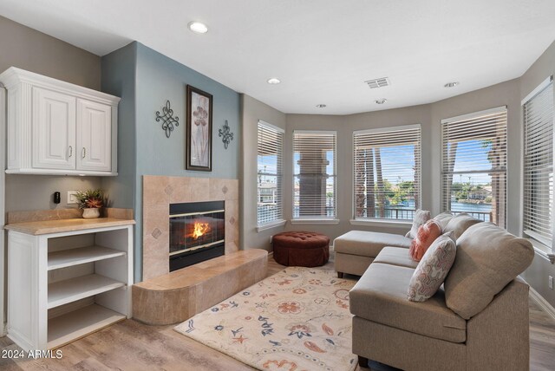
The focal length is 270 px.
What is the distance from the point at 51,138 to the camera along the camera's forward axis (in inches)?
90.8

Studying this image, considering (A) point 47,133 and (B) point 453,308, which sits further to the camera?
(A) point 47,133

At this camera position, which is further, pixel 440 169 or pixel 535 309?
pixel 440 169

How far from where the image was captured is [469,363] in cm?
159

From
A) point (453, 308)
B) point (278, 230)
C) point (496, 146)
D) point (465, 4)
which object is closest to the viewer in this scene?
point (453, 308)

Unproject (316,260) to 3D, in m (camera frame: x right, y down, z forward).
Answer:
(0.60, 1.17, 4.23)

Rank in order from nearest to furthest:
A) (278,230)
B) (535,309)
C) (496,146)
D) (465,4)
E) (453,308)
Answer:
(453,308) < (465,4) < (535,309) < (496,146) < (278,230)

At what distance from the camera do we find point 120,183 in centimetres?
276

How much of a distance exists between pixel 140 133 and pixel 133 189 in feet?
1.85

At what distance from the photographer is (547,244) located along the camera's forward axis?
2756 mm

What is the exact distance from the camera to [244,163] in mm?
4188

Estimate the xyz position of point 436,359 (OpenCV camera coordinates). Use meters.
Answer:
(0.96, 1.05, 1.65)

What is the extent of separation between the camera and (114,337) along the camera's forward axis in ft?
7.41

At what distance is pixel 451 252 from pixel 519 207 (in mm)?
2450

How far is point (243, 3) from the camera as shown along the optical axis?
211 cm

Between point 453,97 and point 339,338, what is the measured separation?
393cm

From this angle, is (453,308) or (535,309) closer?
(453,308)

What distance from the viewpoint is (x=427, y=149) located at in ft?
15.0

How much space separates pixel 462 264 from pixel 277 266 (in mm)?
2895

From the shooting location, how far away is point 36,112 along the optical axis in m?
2.20

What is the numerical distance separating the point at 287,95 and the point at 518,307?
11.9 ft

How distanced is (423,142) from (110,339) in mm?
4932

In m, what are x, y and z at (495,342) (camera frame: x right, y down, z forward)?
(1.24, 0.90, 1.55)
